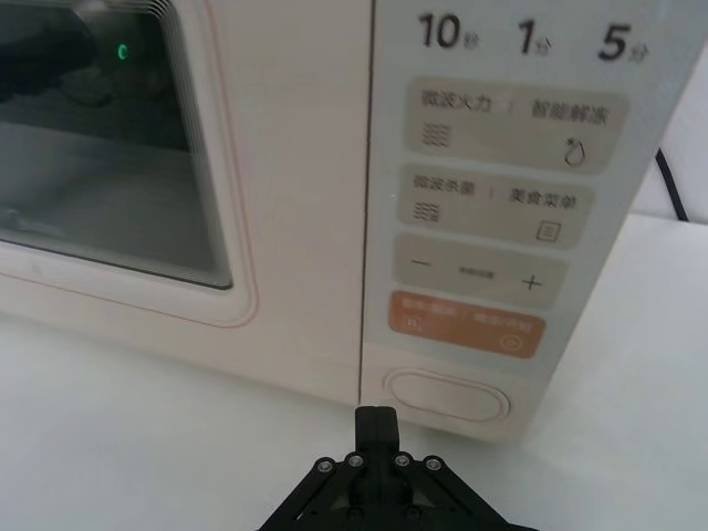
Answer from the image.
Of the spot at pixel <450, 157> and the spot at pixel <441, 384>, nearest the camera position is the spot at pixel <450, 157>.
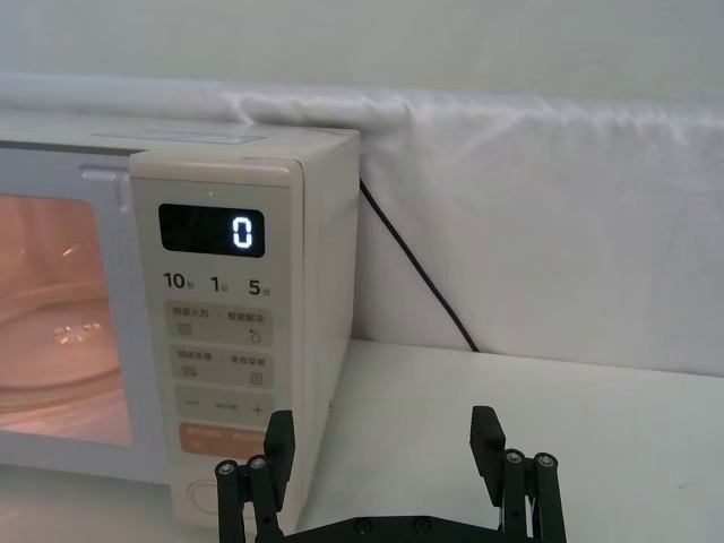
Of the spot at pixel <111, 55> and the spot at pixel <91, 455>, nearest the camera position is the spot at pixel <91, 455>.
